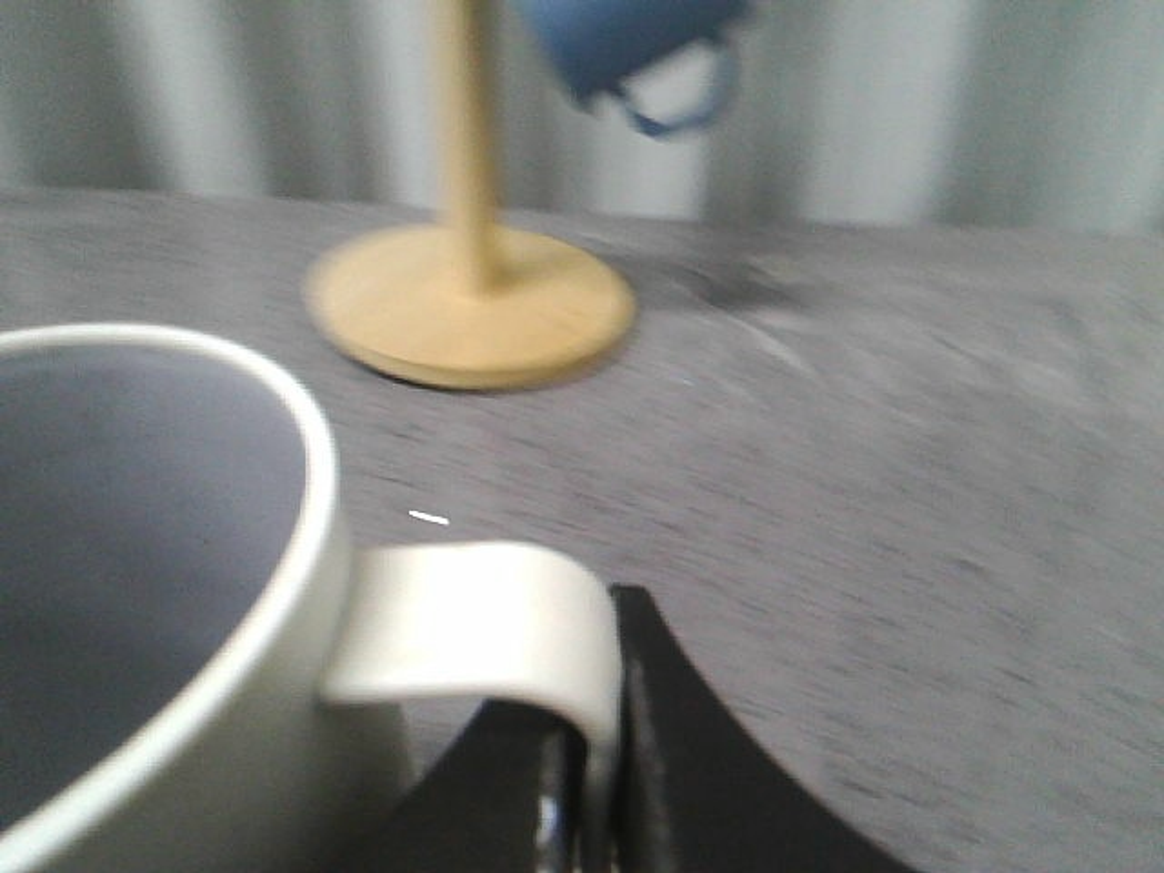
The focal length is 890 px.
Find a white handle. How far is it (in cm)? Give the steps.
Pixel: (466, 619)
Endpoints: (357, 574), (619, 734)
Span in the image = √((619 − 357)² + (734 − 574)²) = 307 px
Physical span ≈ 3.0 cm
Distance from the camera = focal length × physical span / span in the image = 890 × 3.0 / 307 = 8.7 cm
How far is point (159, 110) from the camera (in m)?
0.492
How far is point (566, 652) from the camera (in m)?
0.084
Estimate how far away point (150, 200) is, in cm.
48.6
